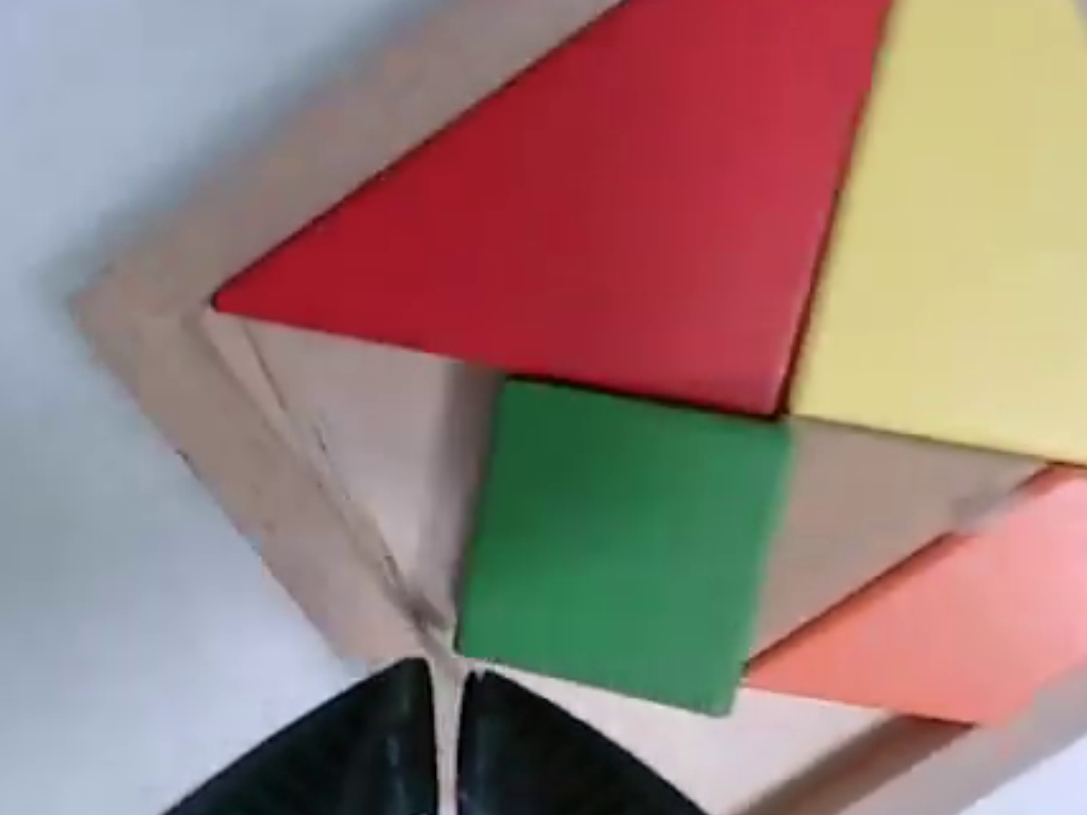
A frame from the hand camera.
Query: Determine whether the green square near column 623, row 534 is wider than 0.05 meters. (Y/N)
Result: N
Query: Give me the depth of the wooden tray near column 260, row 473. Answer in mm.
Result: 150 millimeters
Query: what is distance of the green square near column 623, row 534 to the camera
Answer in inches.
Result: 5.7 inches
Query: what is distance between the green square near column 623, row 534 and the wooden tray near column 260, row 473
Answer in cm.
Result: 4.8 centimeters
